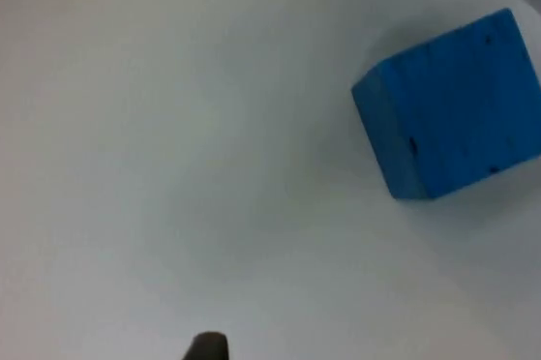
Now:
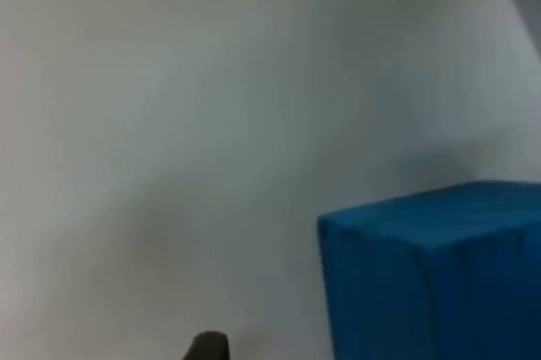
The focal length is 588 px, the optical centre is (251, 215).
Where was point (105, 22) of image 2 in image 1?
[205, 14]
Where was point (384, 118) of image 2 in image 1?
[375, 23]
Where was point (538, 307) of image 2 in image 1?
[444, 83]
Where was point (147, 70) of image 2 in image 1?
[231, 32]
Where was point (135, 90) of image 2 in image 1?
[228, 44]
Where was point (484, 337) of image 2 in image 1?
[414, 104]
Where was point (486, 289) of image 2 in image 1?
[409, 80]
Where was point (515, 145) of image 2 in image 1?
[472, 17]
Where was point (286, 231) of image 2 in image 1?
[329, 103]
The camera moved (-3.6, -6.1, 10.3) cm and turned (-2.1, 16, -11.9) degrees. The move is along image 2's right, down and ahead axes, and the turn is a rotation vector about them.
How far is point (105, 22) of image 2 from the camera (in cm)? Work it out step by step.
In image 1: (205, 14)
Lens distortion: small
Corrected for the turn = (205, 14) rotated by (2.1, -16, 11.9) degrees = (80, -45)
Shift in y = -45 - 22 = -67 px
Pixels from centre = -45 - 215 = -260 px
Depth = (focal length * move down - pixels from centre * move ahead) / shift = (588 * (-6.1) - (-260) * 10.3) / (-67) = (-3586.8 - (-2678)) / (-67) = -908.8 / (-67) = 13.6 cm
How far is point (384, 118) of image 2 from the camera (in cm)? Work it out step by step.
In image 1: (375, 23)
Lens distortion: small
Corrected for the turn = (375, 23) rotated by (2.1, -16, 11.9) degrees = (249, 17)
Shift in x = 249 - 384 = -135 px
Pixels from centre = 249 - 251 = -2 px
Depth = (focal length * move right - pixels from centre * move ahead) / shift = (588 * (-3.6) - (-2) * 10.3) / (-135) = (-2116.8 - (-20.6)) / (-135) = -2096.2 / (-135) = 15.5 cm
